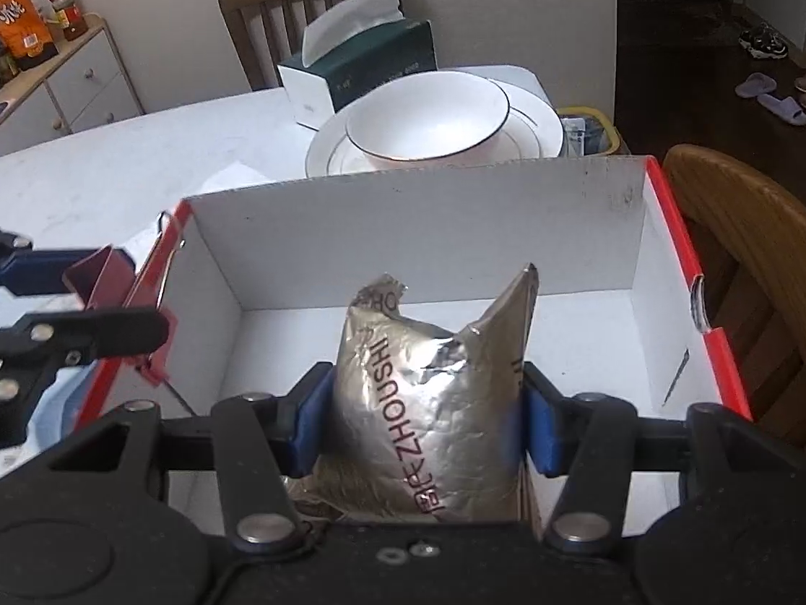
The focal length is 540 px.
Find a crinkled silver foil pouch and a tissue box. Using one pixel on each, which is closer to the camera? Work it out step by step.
Crinkled silver foil pouch: pixel (423, 430), depth ≈ 10.7 cm
Tissue box: pixel (379, 55), depth ≈ 51.1 cm
Depths: 10.7 < 51.1
Answer: crinkled silver foil pouch
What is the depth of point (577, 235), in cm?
31.1
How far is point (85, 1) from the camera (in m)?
1.112
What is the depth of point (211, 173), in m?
0.528
